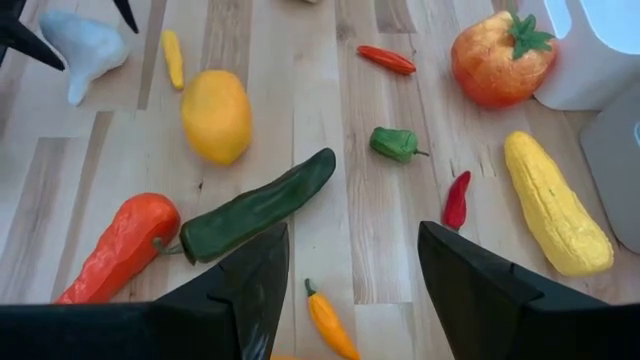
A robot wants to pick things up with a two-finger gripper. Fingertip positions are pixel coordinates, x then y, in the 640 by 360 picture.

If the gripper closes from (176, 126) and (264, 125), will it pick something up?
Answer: Yes

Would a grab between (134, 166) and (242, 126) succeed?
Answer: No

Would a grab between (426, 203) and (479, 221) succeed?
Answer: Yes

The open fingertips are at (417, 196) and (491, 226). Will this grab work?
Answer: Yes

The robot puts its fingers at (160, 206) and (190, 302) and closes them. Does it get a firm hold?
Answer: No

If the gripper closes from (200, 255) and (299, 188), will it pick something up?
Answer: No

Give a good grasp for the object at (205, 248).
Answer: [[251, 182], [285, 239]]

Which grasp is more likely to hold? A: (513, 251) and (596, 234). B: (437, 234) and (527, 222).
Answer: A

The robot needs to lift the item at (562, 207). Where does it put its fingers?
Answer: [[491, 207], [573, 187]]

